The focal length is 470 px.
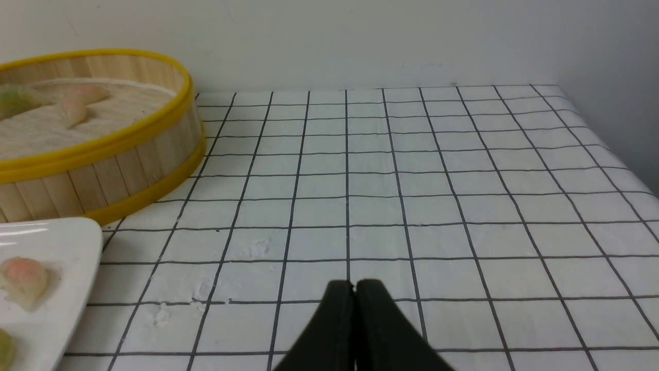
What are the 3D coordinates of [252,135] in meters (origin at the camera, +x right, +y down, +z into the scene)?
(-0.099, -0.065, 0.525)

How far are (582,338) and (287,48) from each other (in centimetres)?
45.7

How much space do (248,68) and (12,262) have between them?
0.368 meters

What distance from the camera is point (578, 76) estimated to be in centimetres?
60.2

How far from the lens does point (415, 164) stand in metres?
0.462

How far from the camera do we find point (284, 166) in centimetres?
46.7

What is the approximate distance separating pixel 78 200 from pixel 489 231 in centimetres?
32.9

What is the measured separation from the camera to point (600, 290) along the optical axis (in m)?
0.320

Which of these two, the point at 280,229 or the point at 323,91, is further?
the point at 323,91

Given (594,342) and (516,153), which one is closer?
(594,342)

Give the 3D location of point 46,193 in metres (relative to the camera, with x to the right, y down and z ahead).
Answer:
(-0.225, 0.000, 0.360)

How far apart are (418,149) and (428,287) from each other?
195 millimetres

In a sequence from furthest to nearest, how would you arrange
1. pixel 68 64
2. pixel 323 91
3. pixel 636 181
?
pixel 323 91 → pixel 68 64 → pixel 636 181

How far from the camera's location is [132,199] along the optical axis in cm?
40.4

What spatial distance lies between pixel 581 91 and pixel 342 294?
620mm

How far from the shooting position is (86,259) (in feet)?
1.085

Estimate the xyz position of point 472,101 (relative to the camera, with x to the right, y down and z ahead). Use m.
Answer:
(0.165, -0.115, 0.581)

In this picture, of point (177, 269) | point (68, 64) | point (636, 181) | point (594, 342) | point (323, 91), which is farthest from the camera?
point (323, 91)

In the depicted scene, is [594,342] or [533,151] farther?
[533,151]

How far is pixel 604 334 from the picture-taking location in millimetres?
291

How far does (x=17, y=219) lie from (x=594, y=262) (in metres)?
0.440

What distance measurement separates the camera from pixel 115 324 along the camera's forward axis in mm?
308

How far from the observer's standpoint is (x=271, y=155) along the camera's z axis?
486mm
